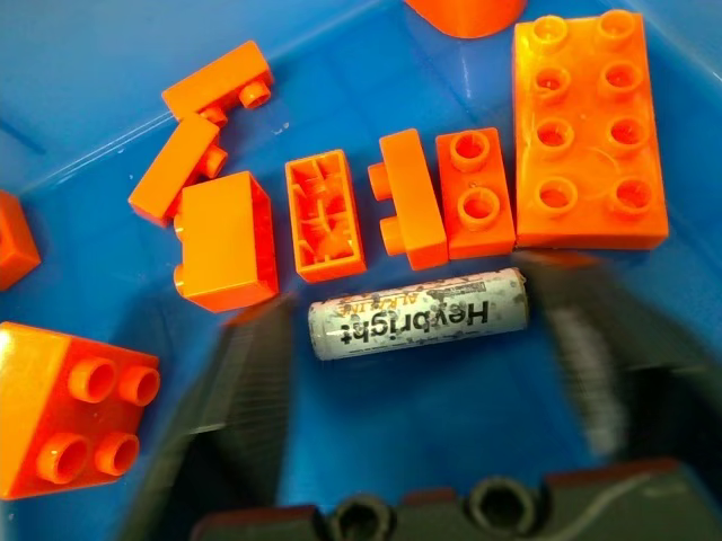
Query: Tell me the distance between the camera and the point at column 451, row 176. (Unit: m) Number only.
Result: 0.104
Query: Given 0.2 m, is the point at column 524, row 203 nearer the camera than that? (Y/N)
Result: Y
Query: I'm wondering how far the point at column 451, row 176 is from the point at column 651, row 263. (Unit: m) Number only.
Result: 0.050
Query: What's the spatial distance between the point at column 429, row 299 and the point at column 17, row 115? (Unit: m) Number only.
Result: 0.129
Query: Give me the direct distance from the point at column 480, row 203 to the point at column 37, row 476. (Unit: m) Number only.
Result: 0.107
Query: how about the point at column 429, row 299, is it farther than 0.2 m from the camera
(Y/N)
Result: N
